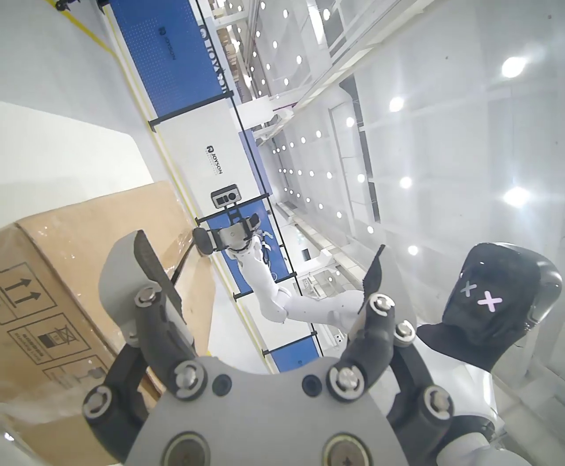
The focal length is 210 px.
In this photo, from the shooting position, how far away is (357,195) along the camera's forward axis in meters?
5.856

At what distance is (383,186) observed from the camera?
16.712 feet

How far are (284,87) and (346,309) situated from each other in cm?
733.1

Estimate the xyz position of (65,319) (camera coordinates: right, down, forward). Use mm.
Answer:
(-134, 54, 129)

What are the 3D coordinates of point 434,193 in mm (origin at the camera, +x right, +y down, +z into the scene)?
(3306, -881, 4109)

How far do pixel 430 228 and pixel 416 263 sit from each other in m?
1.000

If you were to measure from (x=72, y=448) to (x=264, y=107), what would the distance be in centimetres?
625.4

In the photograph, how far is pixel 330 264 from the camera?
6.569 m

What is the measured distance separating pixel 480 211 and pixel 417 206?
1.153 meters

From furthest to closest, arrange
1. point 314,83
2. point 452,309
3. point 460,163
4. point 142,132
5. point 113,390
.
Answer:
point 314,83 > point 460,163 > point 142,132 > point 452,309 > point 113,390

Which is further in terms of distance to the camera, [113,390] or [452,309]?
[452,309]

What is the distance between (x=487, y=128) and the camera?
3.044 metres

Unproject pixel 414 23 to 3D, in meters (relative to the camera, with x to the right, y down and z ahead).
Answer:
(2.526, -3.734, 3.302)

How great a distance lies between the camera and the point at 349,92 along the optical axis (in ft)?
16.060

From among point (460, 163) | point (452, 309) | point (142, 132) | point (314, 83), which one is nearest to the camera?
point (452, 309)

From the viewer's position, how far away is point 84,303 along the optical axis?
131 millimetres

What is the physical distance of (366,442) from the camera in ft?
0.148

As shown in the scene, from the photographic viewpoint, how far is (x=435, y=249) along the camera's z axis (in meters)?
4.472

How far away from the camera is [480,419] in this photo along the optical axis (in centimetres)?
31.9

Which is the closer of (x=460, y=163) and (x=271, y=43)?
(x=460, y=163)

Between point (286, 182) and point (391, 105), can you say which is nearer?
point (391, 105)

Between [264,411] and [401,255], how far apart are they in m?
6.249

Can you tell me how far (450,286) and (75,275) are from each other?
5.957m
